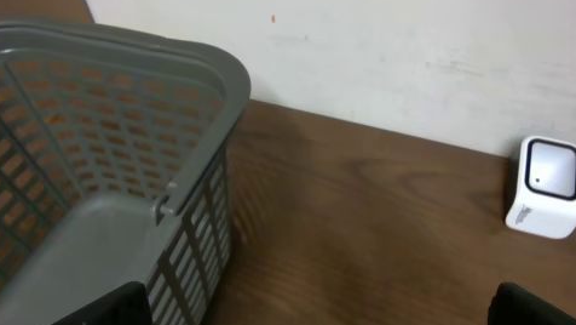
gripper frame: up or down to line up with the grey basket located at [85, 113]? down
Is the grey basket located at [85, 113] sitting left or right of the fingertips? left
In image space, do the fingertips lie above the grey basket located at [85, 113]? no
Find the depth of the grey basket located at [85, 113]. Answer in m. 0.445 m
